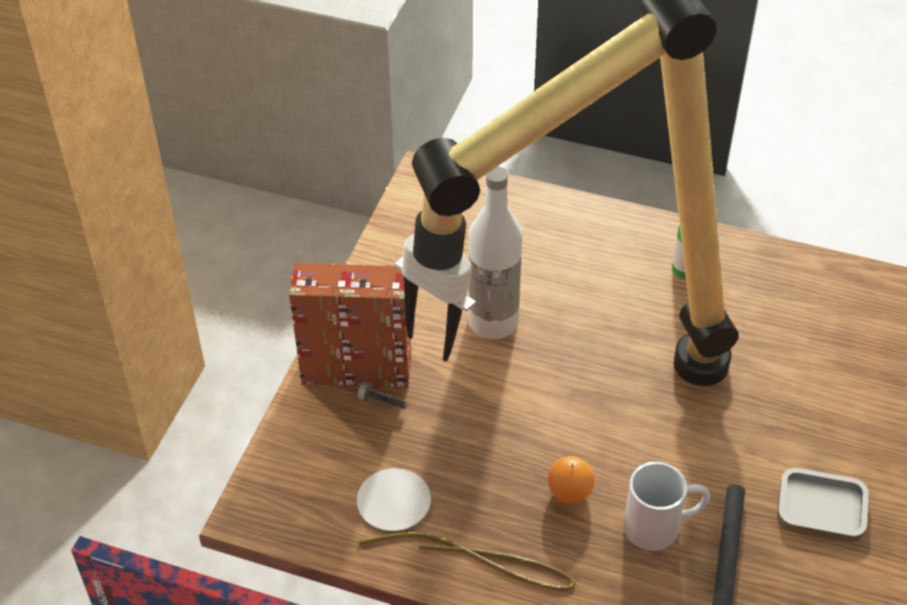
[request] So how far away from us is the mug at pixel (659, 492) in this picture? I need it in m. Number only.
[reply] 1.9
[request] Range to the bottle at pixel (495, 263)? I need it in m. Number only.
[reply] 2.0
[request] What's the spatial distance between pixel (138, 160) and the mug at pixel (659, 492)? I need it in m. Number only.
[reply] 1.2
[request] How far are pixel (577, 177) and the bolt at pixel (374, 394) from each other? I need it in m. Number only.
[reply] 1.6
[request] Ranking pixel (138, 160) and pixel (577, 177) by distance from the camera, which comes out farther?
[reply] pixel (577, 177)
[request] Is distance camera to pixel (36, 67) smaller than 5.3 m?
[reply] Yes
[request] Looking at this photo, what's the depth of the bolt at pixel (374, 394)? I need it in m. Number only.
[reply] 2.0
